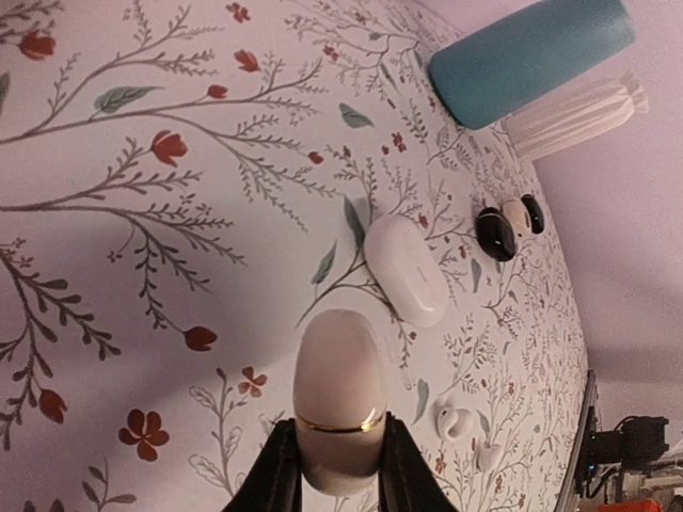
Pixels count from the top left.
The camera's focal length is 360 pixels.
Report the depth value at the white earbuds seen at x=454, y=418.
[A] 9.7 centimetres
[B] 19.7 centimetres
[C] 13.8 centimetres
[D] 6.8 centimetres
B
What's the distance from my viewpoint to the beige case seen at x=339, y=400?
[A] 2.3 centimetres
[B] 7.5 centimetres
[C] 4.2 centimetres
B
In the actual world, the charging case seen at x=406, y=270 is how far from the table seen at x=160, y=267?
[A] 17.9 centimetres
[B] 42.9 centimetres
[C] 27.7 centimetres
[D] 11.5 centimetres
D
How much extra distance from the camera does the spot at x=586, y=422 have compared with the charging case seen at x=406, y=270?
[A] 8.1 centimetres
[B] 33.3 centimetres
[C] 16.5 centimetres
B
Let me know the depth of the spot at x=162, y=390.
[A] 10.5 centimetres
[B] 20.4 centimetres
A
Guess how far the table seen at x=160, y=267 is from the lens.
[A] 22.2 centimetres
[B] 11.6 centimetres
B
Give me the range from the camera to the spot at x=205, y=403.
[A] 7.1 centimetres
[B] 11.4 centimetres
B
